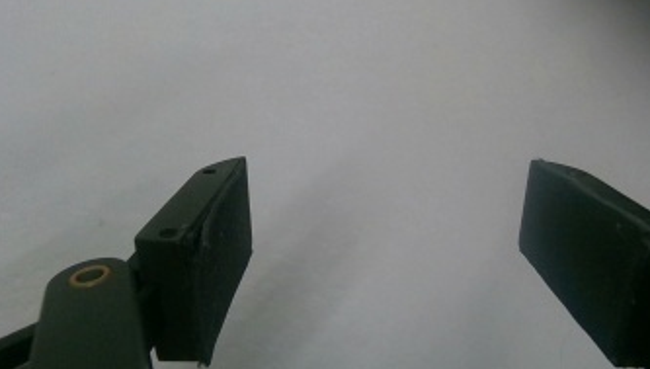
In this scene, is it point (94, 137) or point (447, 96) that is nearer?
point (94, 137)

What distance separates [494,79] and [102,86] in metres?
0.187

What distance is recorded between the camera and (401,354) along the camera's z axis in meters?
0.143

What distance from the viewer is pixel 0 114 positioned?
0.493ft

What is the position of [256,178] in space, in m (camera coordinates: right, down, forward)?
(-0.026, -0.002, 0.162)

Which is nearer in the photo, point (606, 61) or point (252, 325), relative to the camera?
point (252, 325)

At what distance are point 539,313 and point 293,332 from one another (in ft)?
0.321

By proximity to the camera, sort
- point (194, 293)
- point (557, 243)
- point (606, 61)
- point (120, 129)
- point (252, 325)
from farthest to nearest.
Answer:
point (606, 61) → point (120, 129) → point (252, 325) → point (557, 243) → point (194, 293)

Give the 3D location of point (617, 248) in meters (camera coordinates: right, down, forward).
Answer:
(0.053, 0.012, 0.074)

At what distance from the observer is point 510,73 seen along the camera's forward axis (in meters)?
0.229

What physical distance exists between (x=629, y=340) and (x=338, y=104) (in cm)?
14.1

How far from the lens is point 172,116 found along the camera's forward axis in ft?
0.544

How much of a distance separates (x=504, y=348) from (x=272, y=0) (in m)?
0.186

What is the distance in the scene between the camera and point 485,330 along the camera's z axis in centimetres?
15.4

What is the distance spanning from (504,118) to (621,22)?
161 mm

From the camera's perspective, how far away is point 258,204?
15.7cm

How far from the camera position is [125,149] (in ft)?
0.508

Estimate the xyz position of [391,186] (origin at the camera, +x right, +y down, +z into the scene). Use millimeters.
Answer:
(28, 1, 175)

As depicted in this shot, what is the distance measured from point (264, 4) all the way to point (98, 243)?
0.441 feet

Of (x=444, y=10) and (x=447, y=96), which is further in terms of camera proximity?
(x=444, y=10)

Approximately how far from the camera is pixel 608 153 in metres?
0.217

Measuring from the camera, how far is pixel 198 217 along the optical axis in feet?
0.245

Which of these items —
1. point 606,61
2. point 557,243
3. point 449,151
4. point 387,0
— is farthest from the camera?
point 606,61
